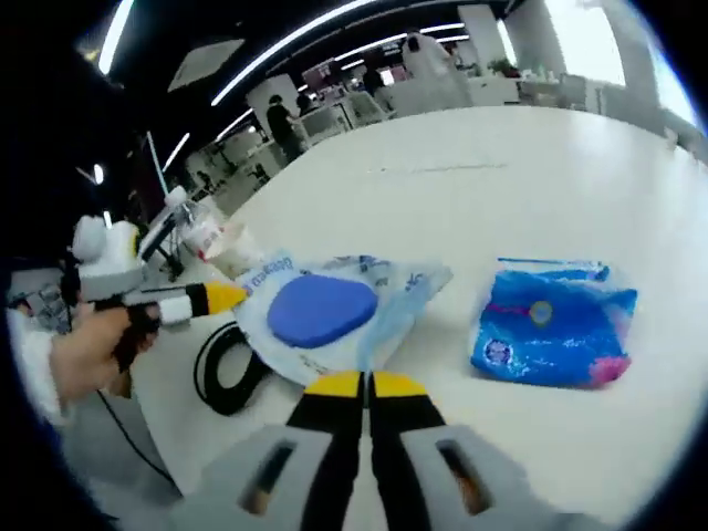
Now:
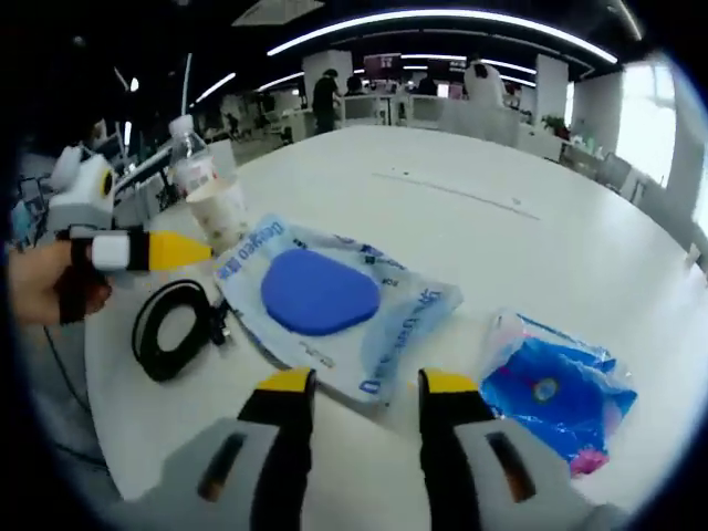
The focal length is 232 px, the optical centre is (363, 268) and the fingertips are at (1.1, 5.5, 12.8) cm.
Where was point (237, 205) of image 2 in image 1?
[253, 247]
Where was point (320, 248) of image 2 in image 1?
[321, 271]
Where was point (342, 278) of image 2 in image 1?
[339, 290]
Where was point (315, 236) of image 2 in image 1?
[318, 262]
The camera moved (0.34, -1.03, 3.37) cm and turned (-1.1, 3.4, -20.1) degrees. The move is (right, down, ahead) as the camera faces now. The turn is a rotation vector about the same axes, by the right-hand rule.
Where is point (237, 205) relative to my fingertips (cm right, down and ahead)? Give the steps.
Same point in image 1: (253, 247)
Lens distortion: too large to triangulate
Depth ≈ 21.4 cm
Right of the camera ≈ -13.4 cm
Down from the camera ≈ -6.8 cm
From the fingertips = (right, down, depth) − fingertips = (-13.4, -6.8, 21.4) − (1.1, 5.5, 12.8) = (-14.5, -12.3, 8.6) cm
Between the fingers? no
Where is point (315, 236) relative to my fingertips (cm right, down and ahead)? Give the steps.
Same point in image 1: (318, 262)
Lens distortion: small
With the camera's turn undone = (318, 262) rotated by (1.1, -3.4, 20.1) degrees = (309, 240)
Parallax in x = 309 − 315 = -6 px, too small to triangulate
Depth ≈ 23.8 cm
Right of the camera = (x − centre x) × depth ÷ focal length = (315 − 363) × 23.8 ÷ 232 = -4.9 cm
Down from the camera = (y − centre y) × depth ÷ focal length = (236 − 268) × 23.8 ÷ 232 = -3.3 cm
From the fingertips = (right, down, depth) − fingertips = (-4.9, -3.3, 23.8) − (1.1, 5.5, 12.8) = (-6.0, -8.8, 11.0) cm
Between the fingers? no
